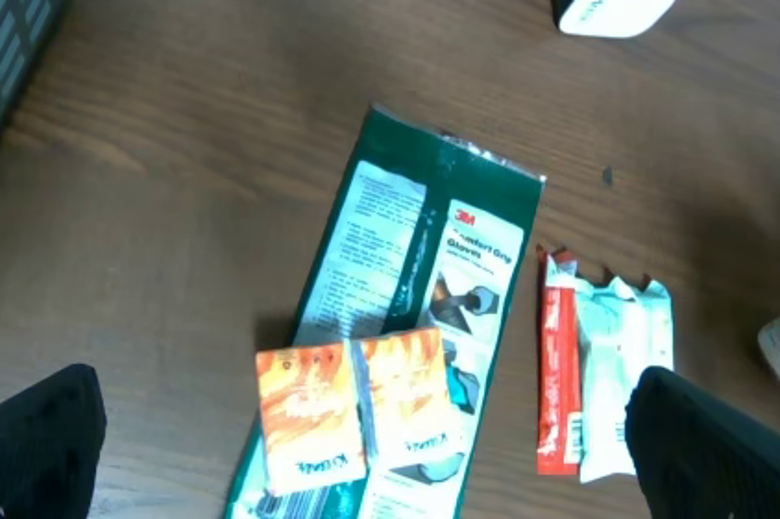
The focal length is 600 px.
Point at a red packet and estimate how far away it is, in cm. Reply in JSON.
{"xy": [560, 427], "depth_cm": 39.6}
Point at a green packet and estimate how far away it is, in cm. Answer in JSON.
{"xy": [416, 266], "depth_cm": 40.2}
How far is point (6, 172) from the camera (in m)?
0.361
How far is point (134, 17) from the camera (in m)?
0.410
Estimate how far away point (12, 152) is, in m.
0.365
